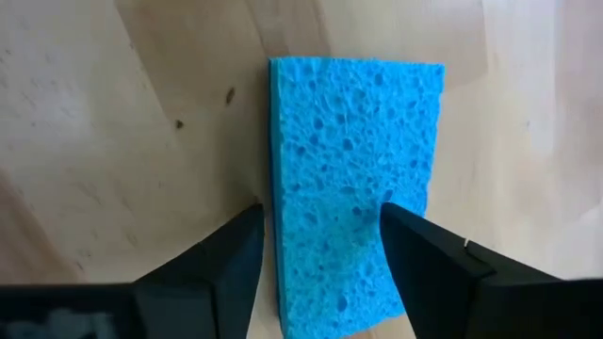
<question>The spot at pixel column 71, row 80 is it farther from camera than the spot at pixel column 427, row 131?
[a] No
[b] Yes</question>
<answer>a</answer>
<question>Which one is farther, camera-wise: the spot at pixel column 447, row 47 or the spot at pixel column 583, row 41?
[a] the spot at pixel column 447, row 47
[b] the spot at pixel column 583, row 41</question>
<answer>b</answer>
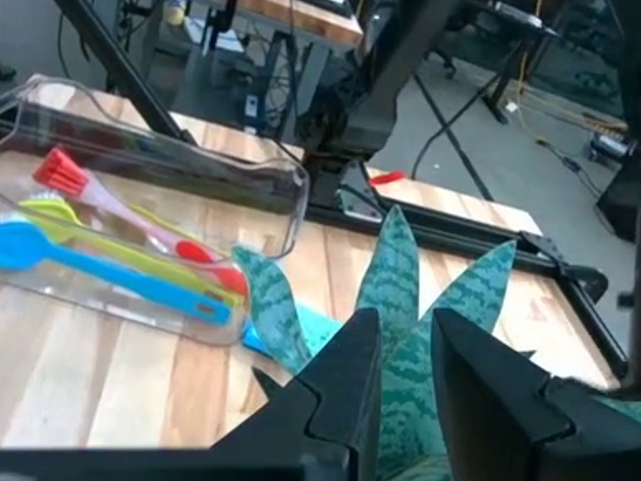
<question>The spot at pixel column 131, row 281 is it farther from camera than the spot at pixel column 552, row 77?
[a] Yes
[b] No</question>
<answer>b</answer>
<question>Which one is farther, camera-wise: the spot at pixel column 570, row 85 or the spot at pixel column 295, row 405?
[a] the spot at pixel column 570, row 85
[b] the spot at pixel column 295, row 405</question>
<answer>a</answer>
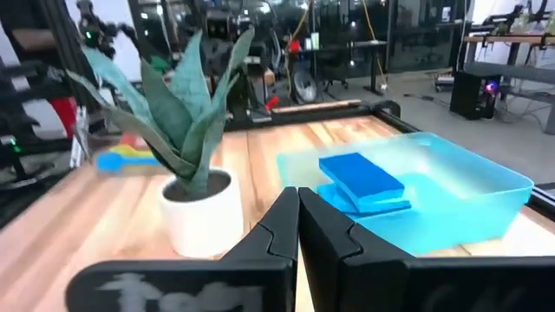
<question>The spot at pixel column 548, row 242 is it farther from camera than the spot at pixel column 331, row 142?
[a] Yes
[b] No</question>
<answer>b</answer>
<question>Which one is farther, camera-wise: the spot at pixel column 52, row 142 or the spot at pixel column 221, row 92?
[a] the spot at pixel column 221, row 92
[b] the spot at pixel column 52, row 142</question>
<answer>b</answer>
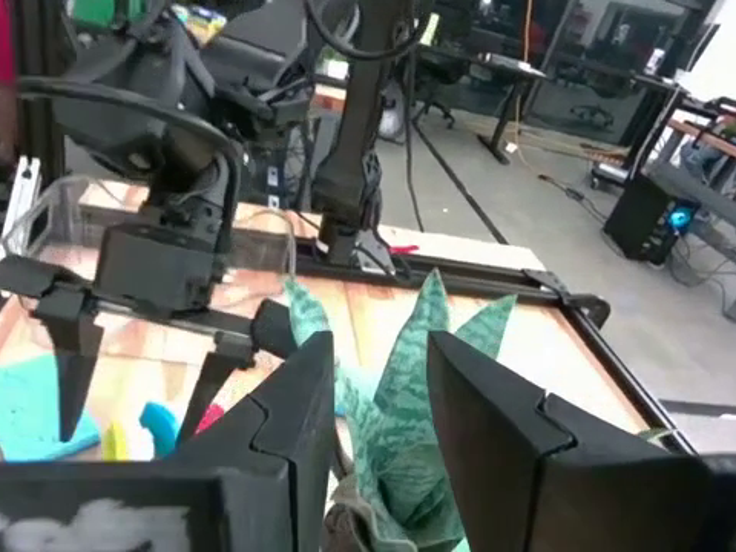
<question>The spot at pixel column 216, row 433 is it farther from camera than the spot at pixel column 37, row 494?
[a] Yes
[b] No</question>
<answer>a</answer>
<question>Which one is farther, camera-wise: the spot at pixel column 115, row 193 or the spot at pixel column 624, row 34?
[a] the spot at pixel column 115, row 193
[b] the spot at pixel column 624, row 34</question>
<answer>b</answer>
